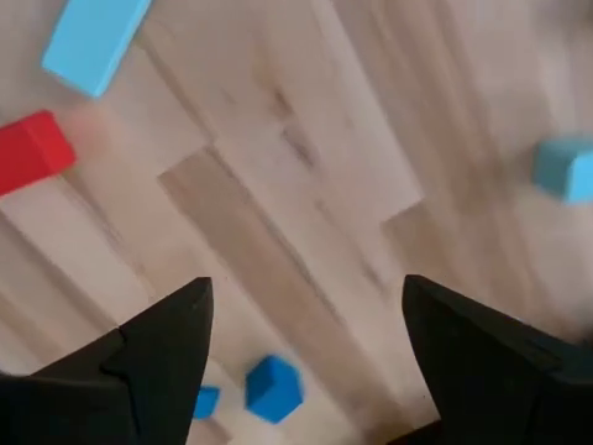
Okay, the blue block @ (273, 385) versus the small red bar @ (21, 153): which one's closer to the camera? It's the small red bar.
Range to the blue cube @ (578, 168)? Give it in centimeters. Maybe 22 cm.
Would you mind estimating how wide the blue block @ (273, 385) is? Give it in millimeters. Roughly 44 mm.
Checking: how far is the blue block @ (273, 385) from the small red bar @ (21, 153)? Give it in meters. Straight line: 0.21 m.
